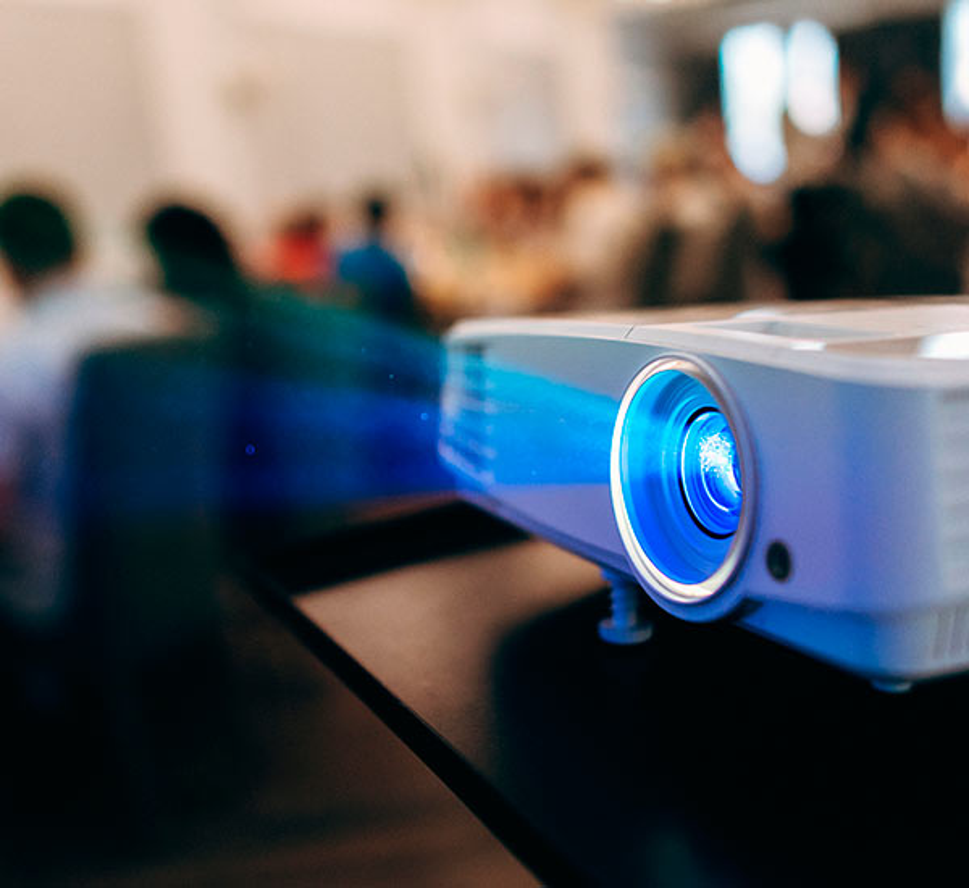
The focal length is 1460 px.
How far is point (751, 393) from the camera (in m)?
0.424
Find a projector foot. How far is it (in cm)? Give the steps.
Location: (624, 614)
Edges: (614, 573), (629, 643)
Apparent size = √((629 - 614)² + (643 - 573)²) = 72 px
Physical size ≈ 2.5 cm
Distance = focal length · physical size / apparent size = 1460 · 2.5 / 72 = 50.7 cm
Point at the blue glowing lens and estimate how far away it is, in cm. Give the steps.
Location: (711, 473)
Edges: (703, 410), (721, 536)
Apparent size = √((721 - 703)² + (536 - 410)²) = 127 px
Physical size ≈ 4.2 cm
Distance = focal length · physical size / apparent size = 1460 · 4.2 / 127 = 48.3 cm
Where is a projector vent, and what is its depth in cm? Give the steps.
Location: (469, 412)
Edges: (465, 344), (474, 478)
Apparent size = √((474 - 465)² + (478 - 344)²) = 134 px
Physical size ≈ 5.4 cm
Distance = focal length · physical size / apparent size = 1460 · 5.4 / 134 = 58.8 cm
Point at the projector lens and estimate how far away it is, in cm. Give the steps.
Location: (682, 483)
Edges: (672, 357), (692, 615)
Apparent size = √((692 - 672)² + (615 - 357)²) = 259 px
Physical size ≈ 8.5 cm
Distance = focal length · physical size / apparent size = 1460 · 8.5 / 259 = 47.9 cm
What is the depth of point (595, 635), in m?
0.531
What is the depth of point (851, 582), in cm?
40.6
